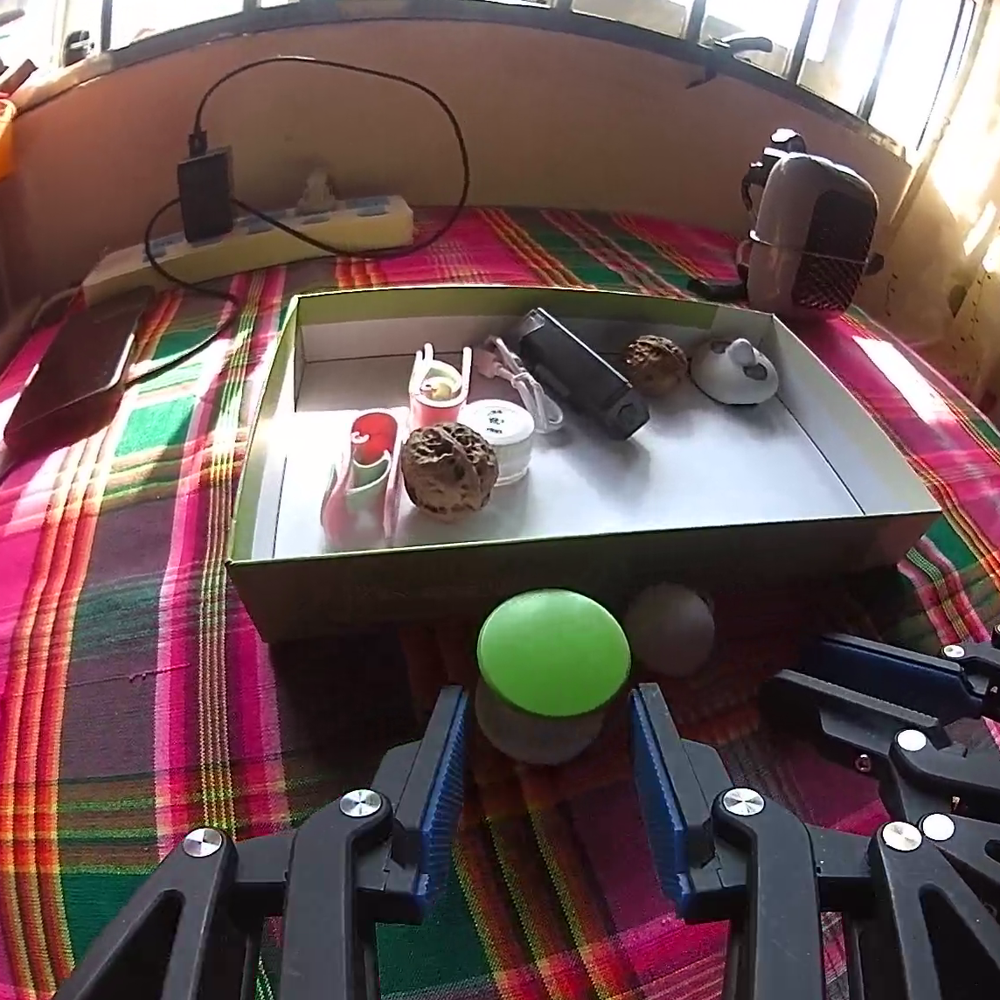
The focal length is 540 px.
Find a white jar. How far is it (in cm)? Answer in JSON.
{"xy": [500, 435], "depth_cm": 17.3}
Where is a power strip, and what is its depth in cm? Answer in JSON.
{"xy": [259, 239], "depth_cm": 28.3}
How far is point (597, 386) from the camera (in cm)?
19.5
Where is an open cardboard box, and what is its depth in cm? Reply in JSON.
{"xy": [583, 545], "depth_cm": 13.1}
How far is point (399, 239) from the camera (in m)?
0.325
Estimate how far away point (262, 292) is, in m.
0.272
